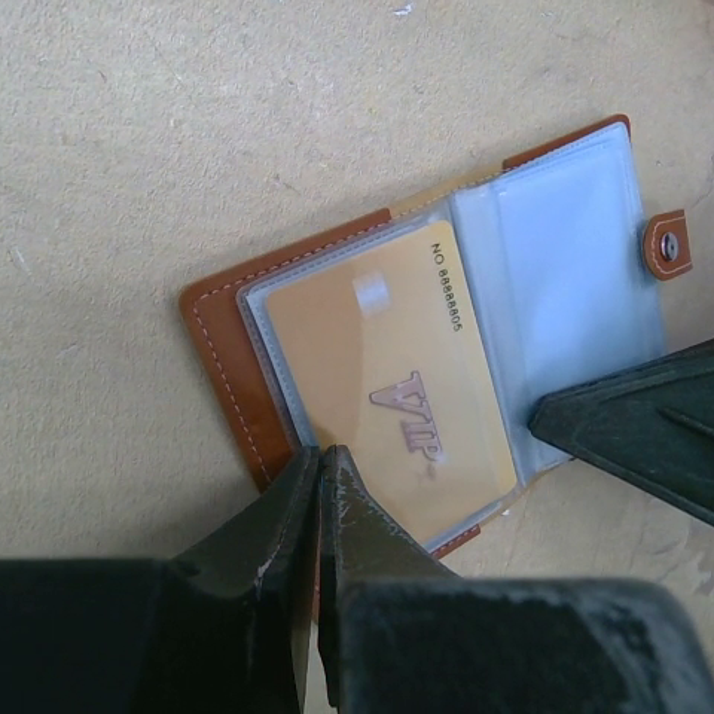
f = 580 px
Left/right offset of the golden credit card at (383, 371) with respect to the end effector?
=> Should be 16 mm to the right.
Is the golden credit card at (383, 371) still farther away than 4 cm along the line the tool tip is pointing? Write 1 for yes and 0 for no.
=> 0
